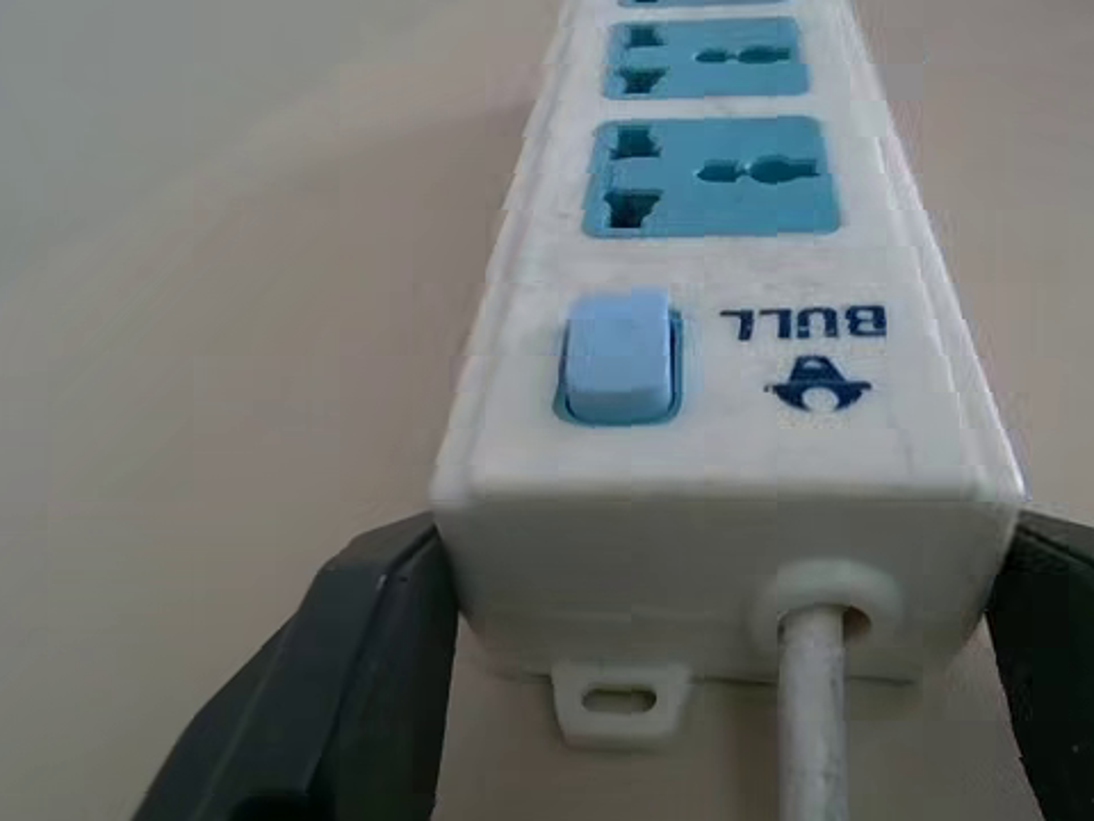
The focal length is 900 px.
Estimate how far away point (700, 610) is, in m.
0.093
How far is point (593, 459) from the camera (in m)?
0.084
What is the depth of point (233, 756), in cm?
6.2
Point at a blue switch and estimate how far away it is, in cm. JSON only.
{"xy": [618, 361], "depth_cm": 8.8}
